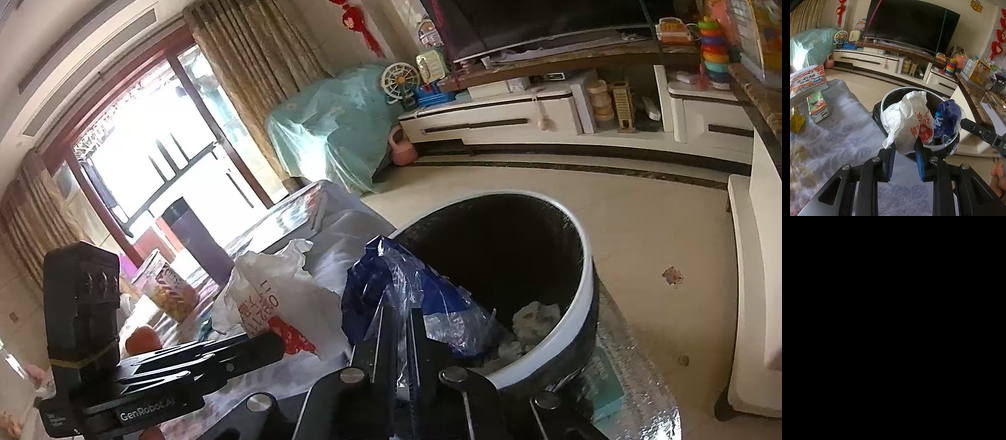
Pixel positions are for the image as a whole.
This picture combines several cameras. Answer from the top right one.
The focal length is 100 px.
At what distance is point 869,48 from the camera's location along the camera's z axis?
1.12 meters

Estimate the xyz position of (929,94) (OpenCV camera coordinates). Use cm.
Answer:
(9.4, -4.3, 29.8)

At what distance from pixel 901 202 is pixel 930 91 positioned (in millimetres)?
1247

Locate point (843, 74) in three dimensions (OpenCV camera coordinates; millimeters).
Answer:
(-758, -472, 1220)

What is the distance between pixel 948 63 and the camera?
1015 mm

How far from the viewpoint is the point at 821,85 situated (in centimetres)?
22.6

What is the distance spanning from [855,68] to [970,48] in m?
1.66

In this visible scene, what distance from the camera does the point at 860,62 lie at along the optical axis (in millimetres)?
1226

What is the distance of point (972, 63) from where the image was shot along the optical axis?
24.79 inches

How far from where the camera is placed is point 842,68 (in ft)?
4.29

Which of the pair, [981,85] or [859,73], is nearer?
[981,85]

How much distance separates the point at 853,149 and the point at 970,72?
92.2 centimetres

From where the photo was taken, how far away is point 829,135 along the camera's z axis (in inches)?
6.20

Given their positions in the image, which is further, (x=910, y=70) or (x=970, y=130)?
(x=910, y=70)

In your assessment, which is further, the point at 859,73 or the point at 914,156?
the point at 859,73

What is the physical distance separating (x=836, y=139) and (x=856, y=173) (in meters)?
0.12

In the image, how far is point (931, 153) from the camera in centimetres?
7.9

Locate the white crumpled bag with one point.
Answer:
(908, 120)
